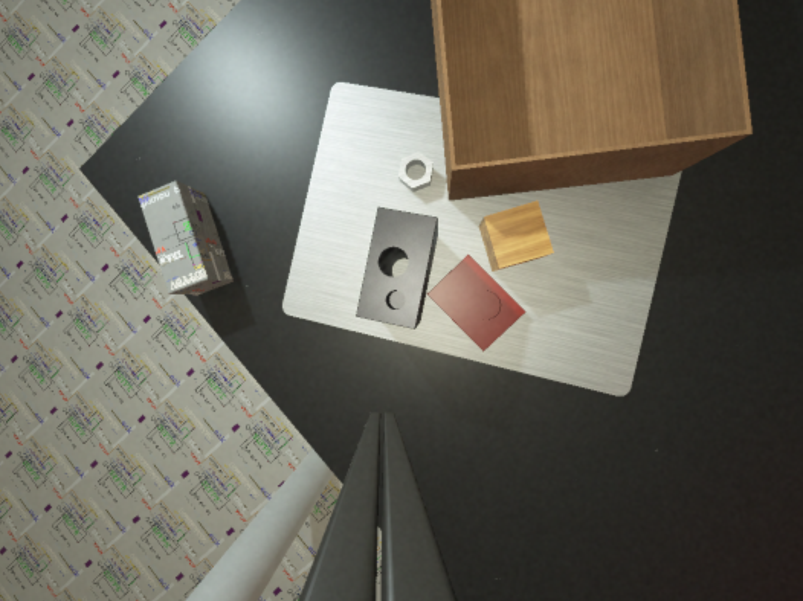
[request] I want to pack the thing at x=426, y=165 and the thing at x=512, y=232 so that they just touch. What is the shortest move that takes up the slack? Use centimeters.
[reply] 5cm
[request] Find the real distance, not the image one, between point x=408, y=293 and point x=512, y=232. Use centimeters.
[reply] 9cm
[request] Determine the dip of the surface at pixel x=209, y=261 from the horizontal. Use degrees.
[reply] 89 deg
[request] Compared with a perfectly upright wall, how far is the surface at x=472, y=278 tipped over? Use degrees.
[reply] 90 deg
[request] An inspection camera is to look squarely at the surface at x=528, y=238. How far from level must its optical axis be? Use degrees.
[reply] 90 deg
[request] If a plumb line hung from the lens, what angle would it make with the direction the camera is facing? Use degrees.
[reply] 5 deg
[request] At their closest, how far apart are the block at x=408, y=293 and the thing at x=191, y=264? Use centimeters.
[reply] 13cm
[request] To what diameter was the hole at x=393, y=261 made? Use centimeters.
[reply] 2cm
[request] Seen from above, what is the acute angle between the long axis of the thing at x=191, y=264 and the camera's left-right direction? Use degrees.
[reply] 71 deg
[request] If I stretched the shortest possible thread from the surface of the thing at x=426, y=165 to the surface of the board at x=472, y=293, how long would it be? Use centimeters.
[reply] 7cm
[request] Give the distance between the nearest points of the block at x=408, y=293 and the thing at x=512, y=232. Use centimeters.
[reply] 3cm
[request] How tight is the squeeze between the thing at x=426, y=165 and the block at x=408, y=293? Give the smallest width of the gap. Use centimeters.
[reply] 3cm
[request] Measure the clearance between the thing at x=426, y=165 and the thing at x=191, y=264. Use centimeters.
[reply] 17cm
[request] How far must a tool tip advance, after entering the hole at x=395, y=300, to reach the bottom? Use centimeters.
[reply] 2cm
